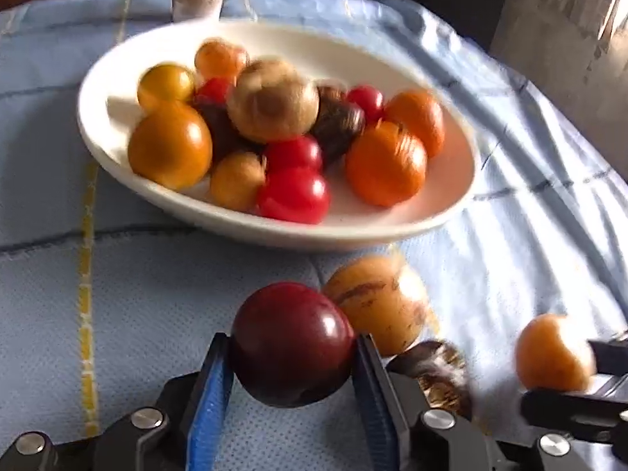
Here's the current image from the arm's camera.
Please determine how far apart the orange-yellow ball at column 551, row 351 and the dark red plum at column 294, row 342 are. 106 mm
How far into the scene is the orange-yellow ball at column 551, row 351, counting from the camera? 128 mm
Is the breadth of the dark red plum at column 294, row 342 smaller than 20 mm? Yes or no? no
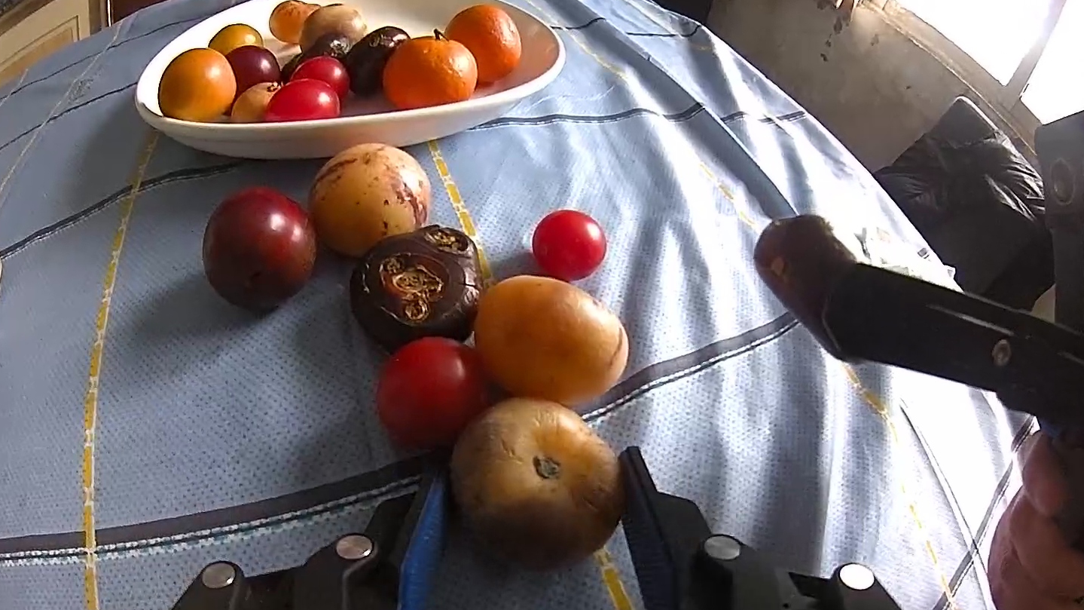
Please determine how far apart the dark wrinkled fruit at column 416, row 287 and the plum at column 259, row 247 are. 51 mm
How far into the scene is the plum at column 259, row 247, counting from the camera? 119 mm
Is the breadth of the red tomato at column 431, row 389 smaller than 19 mm? Yes or no? no
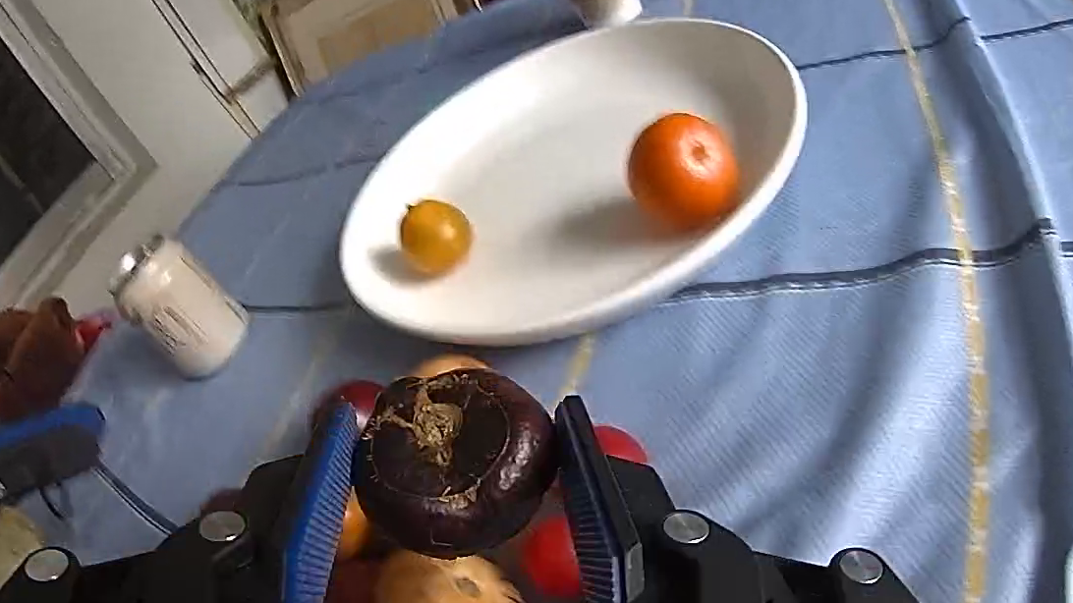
Please determine how far apart the dark purple-brown fruit at column 454, row 470 and the white oval plate at column 533, row 141 are. 290 mm
How far into the scene is the drink can at column 179, row 308, counting from the camera? 356 mm
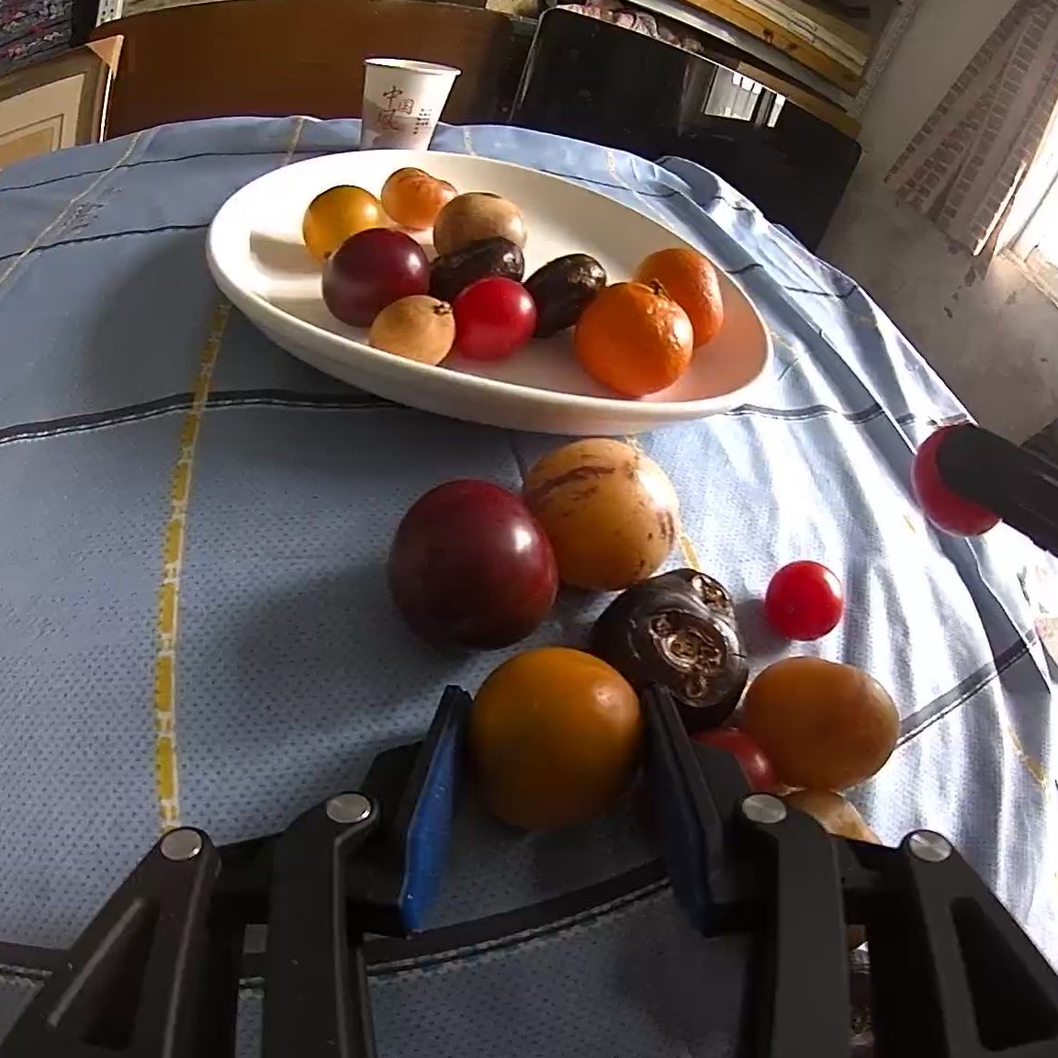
Please determine how far apart the dark red plum at column 472, row 562 and the small red tomato at column 804, row 597 are. 109 mm
How far into the scene is the small red tomato at column 804, row 597, counting from the camera? 167 mm
